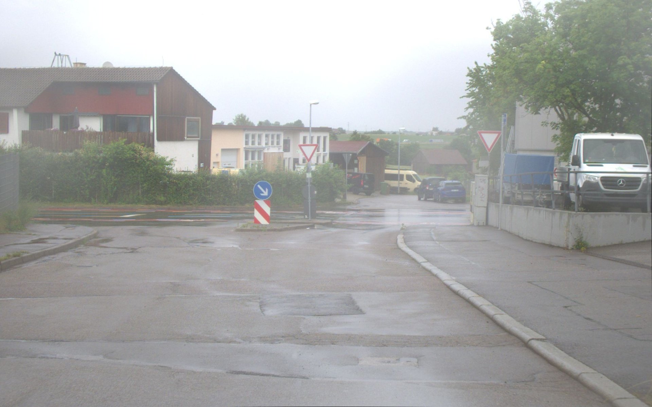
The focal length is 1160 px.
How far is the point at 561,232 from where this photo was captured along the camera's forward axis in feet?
82.7

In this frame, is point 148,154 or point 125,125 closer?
point 148,154

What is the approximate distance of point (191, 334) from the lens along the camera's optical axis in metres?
11.8

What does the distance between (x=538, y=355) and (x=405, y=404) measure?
106 inches

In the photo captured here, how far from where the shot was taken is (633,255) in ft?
77.1

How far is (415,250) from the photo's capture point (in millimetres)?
25738

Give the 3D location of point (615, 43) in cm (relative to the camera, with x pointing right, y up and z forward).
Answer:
(925, 492, 3693)

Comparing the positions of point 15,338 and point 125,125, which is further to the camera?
point 125,125

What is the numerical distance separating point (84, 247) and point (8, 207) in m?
3.96

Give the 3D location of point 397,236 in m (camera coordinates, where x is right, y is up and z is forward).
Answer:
(2.05, -1.03, 32.57)

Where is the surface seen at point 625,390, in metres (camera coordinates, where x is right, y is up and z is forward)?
(2.15, -1.36, 8.29)

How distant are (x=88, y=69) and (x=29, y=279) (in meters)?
59.8

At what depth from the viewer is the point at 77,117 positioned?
7851 centimetres

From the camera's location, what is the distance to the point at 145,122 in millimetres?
75884

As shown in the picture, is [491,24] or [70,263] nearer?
[70,263]

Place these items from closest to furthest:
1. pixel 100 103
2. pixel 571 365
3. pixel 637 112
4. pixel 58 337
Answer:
1. pixel 571 365
2. pixel 58 337
3. pixel 637 112
4. pixel 100 103

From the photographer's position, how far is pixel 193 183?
6481 cm

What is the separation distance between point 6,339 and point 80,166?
5580 centimetres

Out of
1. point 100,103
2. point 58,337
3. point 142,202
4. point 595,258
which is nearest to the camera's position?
point 58,337

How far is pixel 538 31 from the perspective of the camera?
41308 millimetres

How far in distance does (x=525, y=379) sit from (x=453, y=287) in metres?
7.99

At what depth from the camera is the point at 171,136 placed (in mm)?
73690

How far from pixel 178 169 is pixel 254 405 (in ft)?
189
